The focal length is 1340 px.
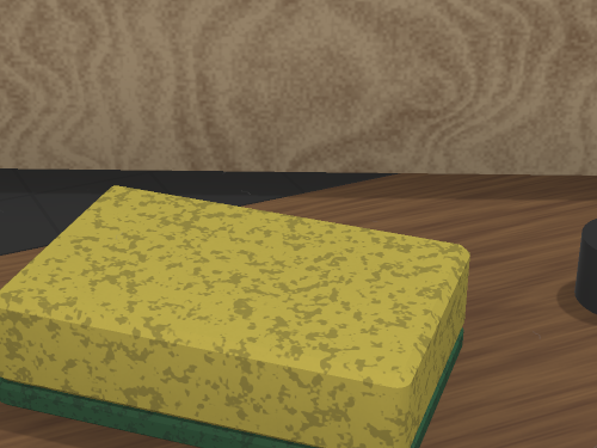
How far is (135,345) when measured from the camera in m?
0.286

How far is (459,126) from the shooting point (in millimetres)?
410

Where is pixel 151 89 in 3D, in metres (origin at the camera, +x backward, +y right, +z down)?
(-0.403, -0.044, -0.041)

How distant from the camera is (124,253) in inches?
12.26

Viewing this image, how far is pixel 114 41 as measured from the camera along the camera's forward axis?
396 millimetres

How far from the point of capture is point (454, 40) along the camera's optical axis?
397 mm

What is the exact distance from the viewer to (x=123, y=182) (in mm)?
408

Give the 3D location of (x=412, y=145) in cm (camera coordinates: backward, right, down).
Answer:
(-41.3, 3.5, -2.4)

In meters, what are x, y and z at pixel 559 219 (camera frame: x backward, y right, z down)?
(-0.392, 0.077, -0.001)

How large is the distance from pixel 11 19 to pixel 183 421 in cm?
15.5

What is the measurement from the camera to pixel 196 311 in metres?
0.289

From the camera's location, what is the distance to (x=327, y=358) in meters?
0.274

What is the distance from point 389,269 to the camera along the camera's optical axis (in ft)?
1.007
